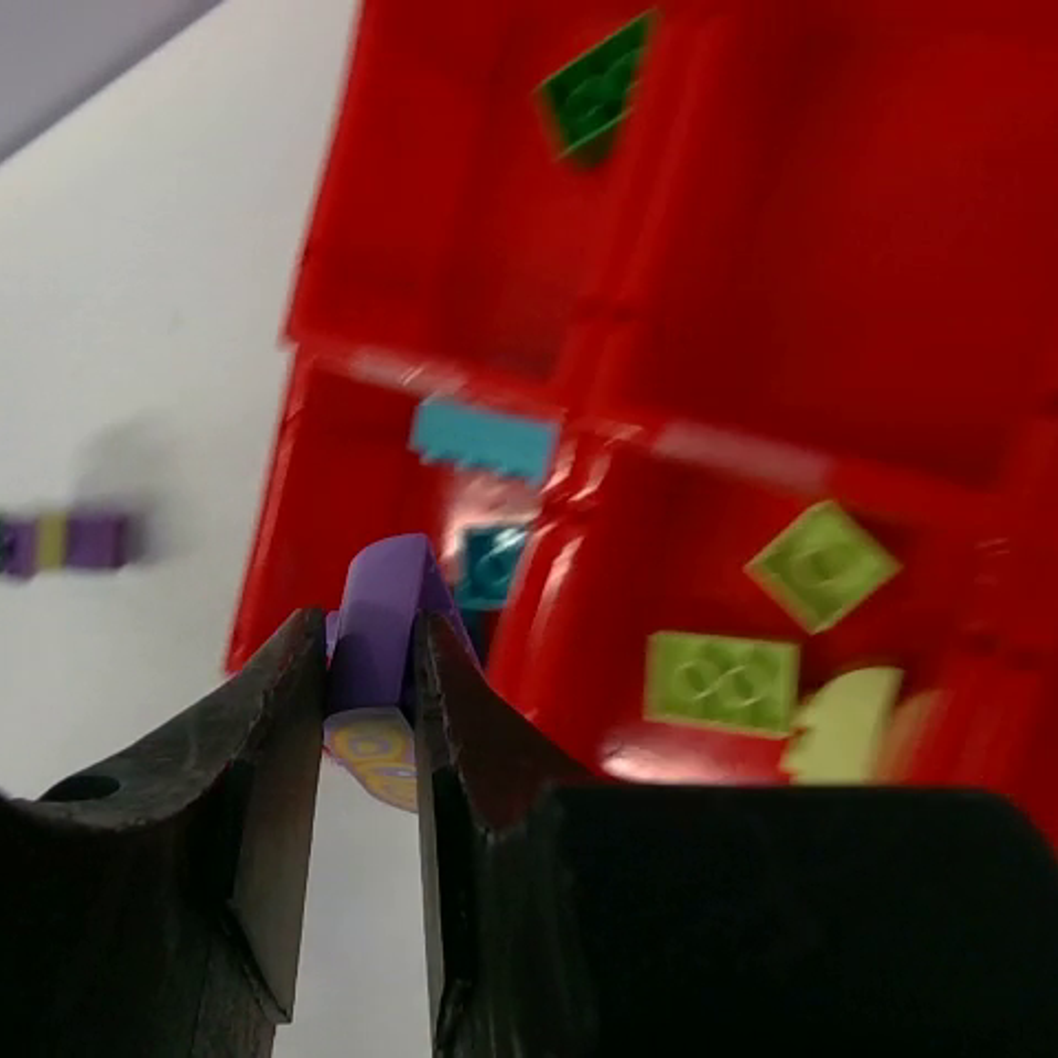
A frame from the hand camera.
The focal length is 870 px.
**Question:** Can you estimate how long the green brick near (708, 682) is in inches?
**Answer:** 1.9

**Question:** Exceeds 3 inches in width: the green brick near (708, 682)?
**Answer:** no

